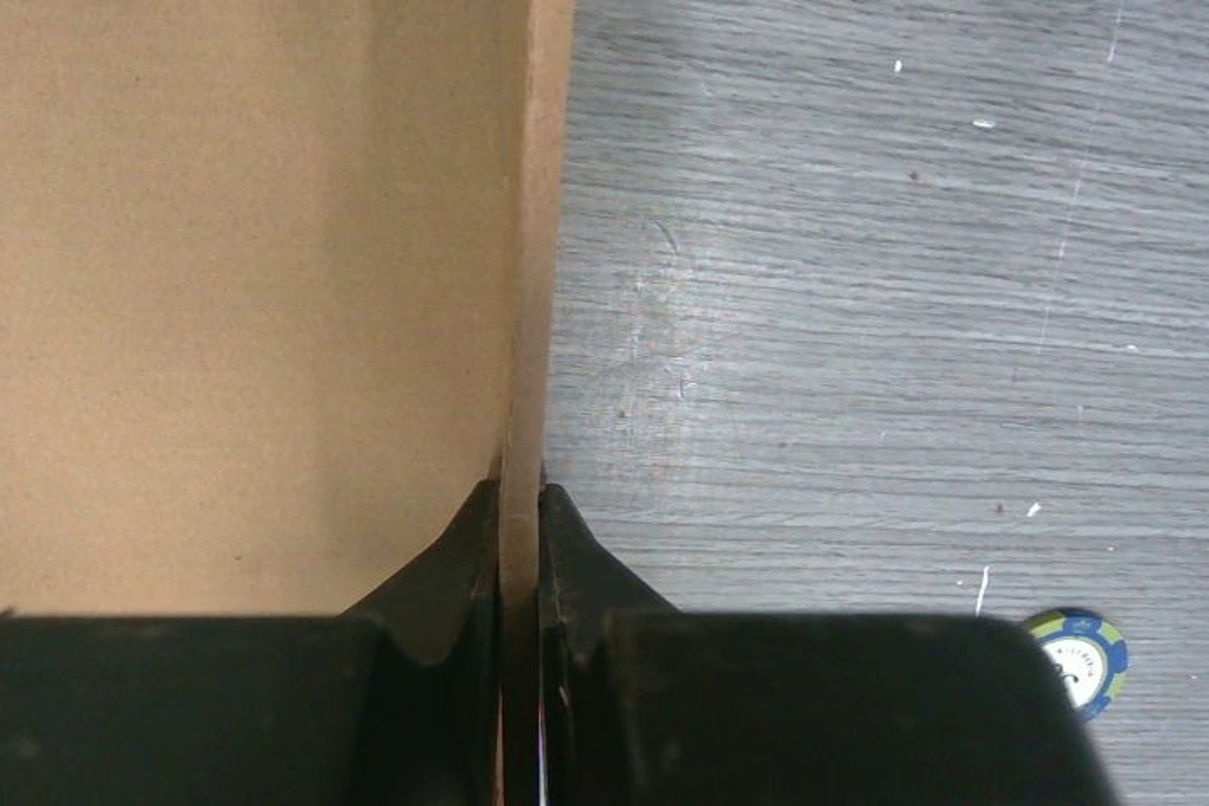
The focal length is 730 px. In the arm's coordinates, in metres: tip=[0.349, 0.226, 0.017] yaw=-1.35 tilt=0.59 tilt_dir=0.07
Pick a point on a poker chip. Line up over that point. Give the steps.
Poker chip: at (1082, 642)
Spot straight below the gripper: (515, 491)
Offset right in the picture: about 0.146 m
Offset up in the picture: about -0.050 m
Picture right, in the arm's axes = (cos(yaw), sin(yaw)) = (cos(-1.35), sin(-1.35)) = (0.219, -0.976)
Picture up, in the arm's axes = (-sin(yaw), cos(yaw)) = (0.976, 0.219)
Move = offset right * picture right + offset up * picture up = 0.146 * (0.219, -0.976) + (-0.050) * (0.976, 0.219) = (-0.017, -0.153) m
Target = tip + move = (0.349, 0.226) + (-0.017, -0.153) = (0.332, 0.073) m
Distance to move = sqrt((-0.017)^2 + (-0.153)^2) = 0.154 m
Lined up before moving (within 0.02 m)? 0.154 >= 0.02, so no
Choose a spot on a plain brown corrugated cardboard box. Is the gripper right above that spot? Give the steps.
Plain brown corrugated cardboard box: at (187, 244)
Spot straight below the gripper: (515, 491)
Offset right in the picture: about -0.059 m
Offset up in the picture: about 0.052 m
Picture right, in the arm's axes = (cos(yaw), sin(yaw)) = (cos(-1.35), sin(-1.35)) = (0.219, -0.976)
Picture up, in the arm's axes = (-sin(yaw), cos(yaw)) = (0.976, 0.219)
Move = offset right * picture right + offset up * picture up = -0.059 * (0.219, -0.976) + 0.052 * (0.976, 0.219) = (0.038, 0.069) m
Target = tip + move = (0.349, 0.226) + (0.038, 0.069) = (0.387, 0.295) m
Distance to move = sqrt(0.038^2 + 0.069^2) = 0.079 m
Lined up (within 0.02 m)? 0.079 >= 0.02, so no
